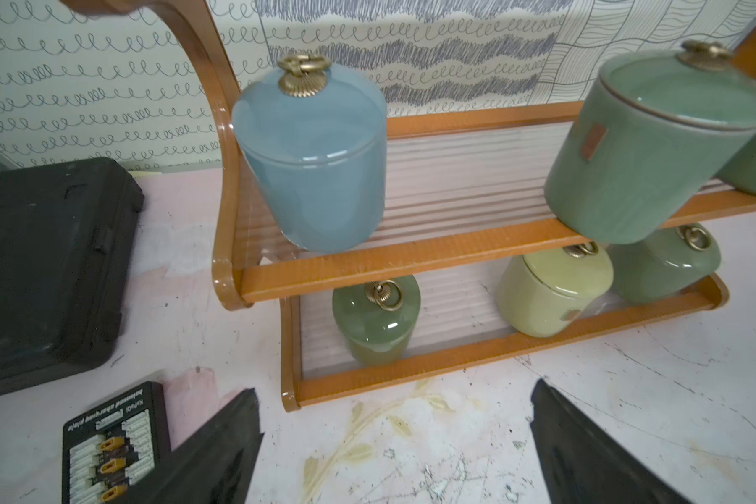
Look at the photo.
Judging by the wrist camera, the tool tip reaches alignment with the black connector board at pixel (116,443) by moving down.
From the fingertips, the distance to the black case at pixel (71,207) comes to 16.3 inches.
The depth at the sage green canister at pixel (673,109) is 5.2 inches.
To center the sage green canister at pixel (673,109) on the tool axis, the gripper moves 5.1 inches to the right and 3.2 inches up.
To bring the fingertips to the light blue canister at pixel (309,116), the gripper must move 1.5 inches to the left, 3.1 inches up and 2.9 inches forward.
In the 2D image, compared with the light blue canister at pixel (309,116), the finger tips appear lower.
